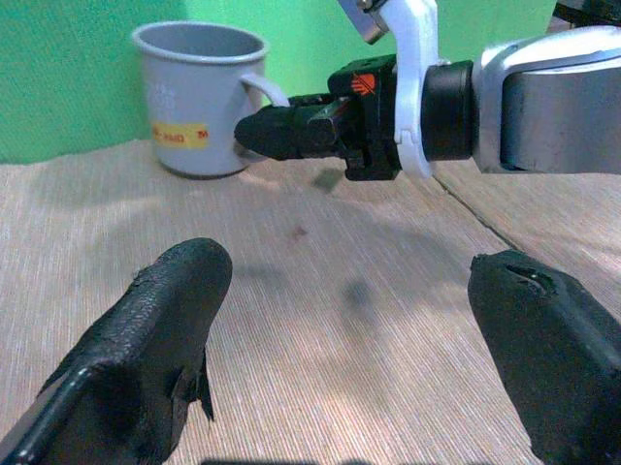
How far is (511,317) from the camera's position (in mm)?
82

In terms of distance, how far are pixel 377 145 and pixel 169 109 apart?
0.474 ft

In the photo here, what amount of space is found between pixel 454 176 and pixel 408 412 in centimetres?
17.8

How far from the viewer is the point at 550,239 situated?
248 millimetres

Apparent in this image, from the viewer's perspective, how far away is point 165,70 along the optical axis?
0.243m

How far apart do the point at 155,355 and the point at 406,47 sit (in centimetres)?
16.3

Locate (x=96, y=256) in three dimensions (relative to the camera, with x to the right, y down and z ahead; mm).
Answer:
(-134, 15, 244)

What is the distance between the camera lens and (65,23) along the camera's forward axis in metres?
0.267

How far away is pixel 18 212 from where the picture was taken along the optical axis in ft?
0.903

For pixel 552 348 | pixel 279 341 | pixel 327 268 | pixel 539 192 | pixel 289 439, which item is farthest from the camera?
pixel 539 192

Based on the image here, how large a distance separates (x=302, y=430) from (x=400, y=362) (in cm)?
5.6

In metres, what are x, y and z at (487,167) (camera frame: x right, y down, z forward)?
(0.079, -0.030, 0.180)

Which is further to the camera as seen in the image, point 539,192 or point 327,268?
point 539,192

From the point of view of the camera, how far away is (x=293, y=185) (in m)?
0.287

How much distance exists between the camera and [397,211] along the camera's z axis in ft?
0.876

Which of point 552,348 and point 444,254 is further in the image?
point 444,254

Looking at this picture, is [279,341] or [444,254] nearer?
[279,341]

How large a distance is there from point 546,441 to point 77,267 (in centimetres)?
24.9

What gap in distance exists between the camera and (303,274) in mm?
231

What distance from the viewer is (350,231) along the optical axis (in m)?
0.256

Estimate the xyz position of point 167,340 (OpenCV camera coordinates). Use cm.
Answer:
(-2.6, 1.9, 6.9)

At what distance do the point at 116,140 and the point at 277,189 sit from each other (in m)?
0.152

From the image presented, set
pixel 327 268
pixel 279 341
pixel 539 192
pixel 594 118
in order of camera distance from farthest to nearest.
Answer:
1. pixel 539 192
2. pixel 327 268
3. pixel 279 341
4. pixel 594 118
